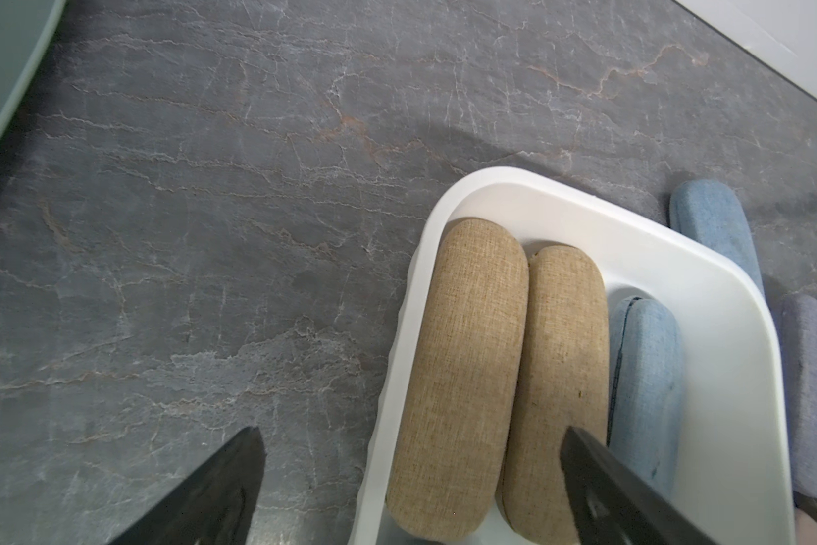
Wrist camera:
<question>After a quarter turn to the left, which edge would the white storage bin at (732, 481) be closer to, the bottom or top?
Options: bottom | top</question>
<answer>top</answer>
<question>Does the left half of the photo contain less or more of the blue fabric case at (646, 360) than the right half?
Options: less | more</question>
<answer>less</answer>
